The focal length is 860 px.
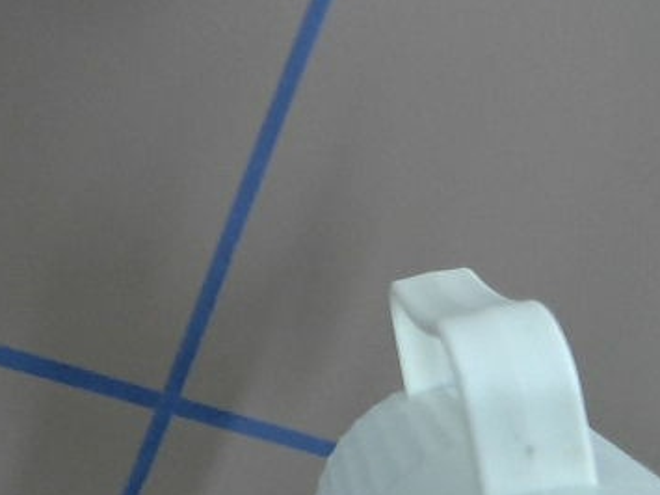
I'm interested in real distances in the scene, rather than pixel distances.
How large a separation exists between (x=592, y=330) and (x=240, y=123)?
258 mm

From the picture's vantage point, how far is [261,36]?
1.372 feet

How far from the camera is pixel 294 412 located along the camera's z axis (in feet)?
1.546

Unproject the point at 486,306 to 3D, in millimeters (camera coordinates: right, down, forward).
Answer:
(28, 11, 158)

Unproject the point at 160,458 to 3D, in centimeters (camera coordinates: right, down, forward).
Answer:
(-8.8, 11.0, 44.8)

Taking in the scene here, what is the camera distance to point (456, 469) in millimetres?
153

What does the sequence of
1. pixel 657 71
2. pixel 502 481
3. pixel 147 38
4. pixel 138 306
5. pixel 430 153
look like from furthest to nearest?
pixel 657 71
pixel 430 153
pixel 138 306
pixel 147 38
pixel 502 481

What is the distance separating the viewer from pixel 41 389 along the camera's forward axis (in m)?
0.415

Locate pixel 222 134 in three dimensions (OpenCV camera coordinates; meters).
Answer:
(-0.053, -0.055, 0.422)

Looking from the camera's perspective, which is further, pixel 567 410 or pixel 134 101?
pixel 134 101

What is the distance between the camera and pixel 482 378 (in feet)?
0.476

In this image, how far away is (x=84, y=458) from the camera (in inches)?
16.99

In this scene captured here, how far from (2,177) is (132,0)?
0.101 meters

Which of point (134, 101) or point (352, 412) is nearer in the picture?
point (134, 101)

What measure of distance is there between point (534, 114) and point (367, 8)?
0.386ft

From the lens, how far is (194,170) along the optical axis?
0.420m

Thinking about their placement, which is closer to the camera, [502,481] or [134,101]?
[502,481]

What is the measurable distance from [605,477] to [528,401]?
2.1 cm

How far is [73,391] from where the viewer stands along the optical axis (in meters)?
0.422

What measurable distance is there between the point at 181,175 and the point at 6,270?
93 mm

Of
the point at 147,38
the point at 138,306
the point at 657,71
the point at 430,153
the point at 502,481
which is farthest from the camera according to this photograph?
the point at 657,71

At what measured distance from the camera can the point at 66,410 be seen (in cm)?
42.2

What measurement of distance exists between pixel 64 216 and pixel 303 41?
0.145 meters
